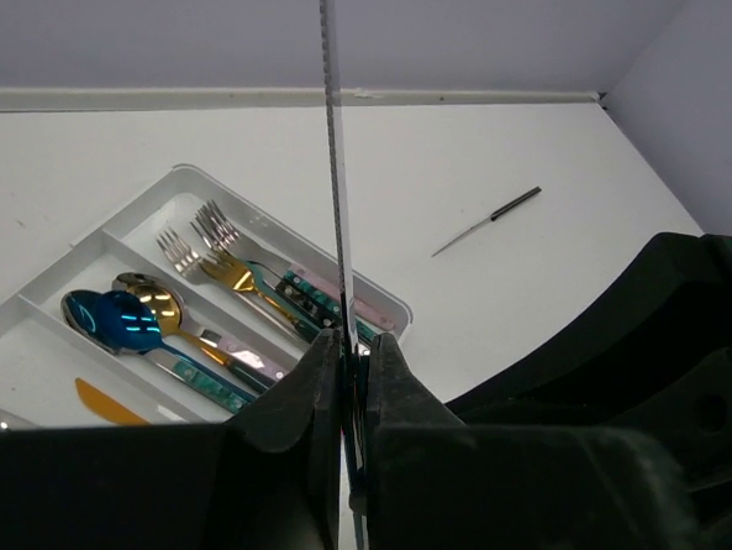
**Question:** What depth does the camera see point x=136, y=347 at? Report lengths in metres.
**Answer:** 0.373 m

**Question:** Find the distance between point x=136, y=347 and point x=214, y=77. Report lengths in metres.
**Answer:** 0.371 m

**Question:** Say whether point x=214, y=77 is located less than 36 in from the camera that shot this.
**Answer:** yes

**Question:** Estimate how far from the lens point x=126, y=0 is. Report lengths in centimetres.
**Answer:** 48.1 cm

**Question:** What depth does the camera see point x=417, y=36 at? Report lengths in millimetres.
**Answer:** 662 mm

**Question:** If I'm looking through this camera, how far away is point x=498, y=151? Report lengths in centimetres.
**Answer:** 71.1 cm

